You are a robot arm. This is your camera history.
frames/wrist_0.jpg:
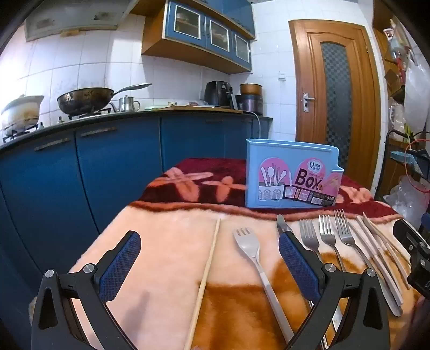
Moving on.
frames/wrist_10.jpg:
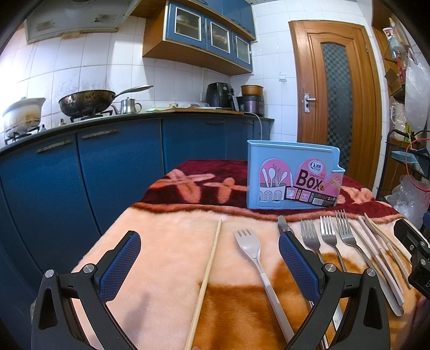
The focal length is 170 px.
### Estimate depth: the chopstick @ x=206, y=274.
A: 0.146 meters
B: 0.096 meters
A

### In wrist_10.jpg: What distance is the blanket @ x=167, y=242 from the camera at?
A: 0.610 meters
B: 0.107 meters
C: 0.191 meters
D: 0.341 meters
C

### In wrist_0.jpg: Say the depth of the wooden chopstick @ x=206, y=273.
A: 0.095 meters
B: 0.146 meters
B

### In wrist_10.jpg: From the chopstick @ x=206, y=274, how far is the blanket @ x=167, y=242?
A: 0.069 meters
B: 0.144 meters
A

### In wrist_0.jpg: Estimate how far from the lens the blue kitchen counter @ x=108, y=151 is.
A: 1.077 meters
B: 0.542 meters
B

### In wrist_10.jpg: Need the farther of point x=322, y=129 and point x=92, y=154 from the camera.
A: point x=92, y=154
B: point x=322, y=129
B

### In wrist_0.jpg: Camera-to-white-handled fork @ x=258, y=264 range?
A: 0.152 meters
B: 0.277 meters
A

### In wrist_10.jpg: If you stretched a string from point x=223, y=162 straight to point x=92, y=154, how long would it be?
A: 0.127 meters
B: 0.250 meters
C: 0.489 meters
C

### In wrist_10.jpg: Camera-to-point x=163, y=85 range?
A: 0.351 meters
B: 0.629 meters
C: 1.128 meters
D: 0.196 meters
C

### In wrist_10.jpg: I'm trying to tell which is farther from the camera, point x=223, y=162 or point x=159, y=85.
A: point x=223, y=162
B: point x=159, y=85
B

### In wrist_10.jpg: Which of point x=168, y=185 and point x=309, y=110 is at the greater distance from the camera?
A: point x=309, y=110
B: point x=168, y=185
A

